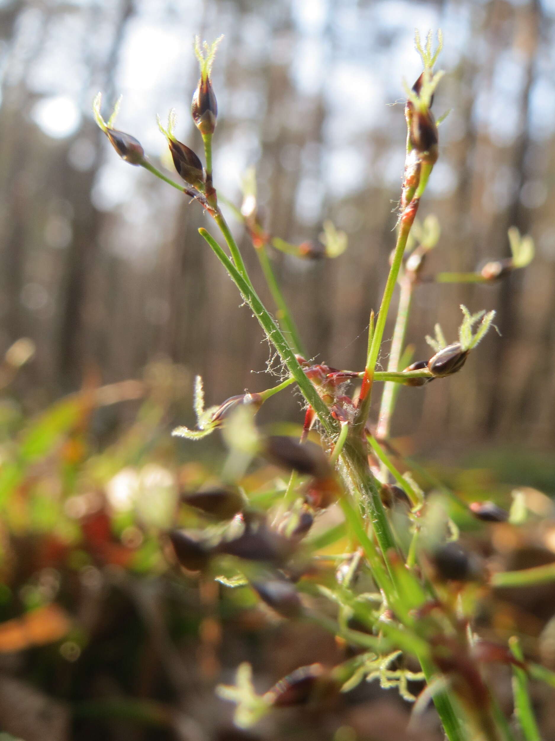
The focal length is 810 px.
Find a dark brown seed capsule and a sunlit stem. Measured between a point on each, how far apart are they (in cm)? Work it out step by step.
Dark brown seed capsule: pixel (258, 544), depth: about 3.9 cm
Sunlit stem: pixel (397, 264), depth: about 4.7 cm
Difference across the image: about 1.7 cm
Depth difference = 4.7 - 3.9 = 0.8 cm
Straight-line distance = sqrt(difference across the image^2 + depth difference^2) = sqrt(1.7^2 + 0.8^2) = 1.9 cm
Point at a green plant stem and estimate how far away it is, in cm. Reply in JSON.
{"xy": [314, 399], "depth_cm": 4.7}
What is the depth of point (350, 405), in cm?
4.9
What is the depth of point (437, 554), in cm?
4.5
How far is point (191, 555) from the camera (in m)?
0.04
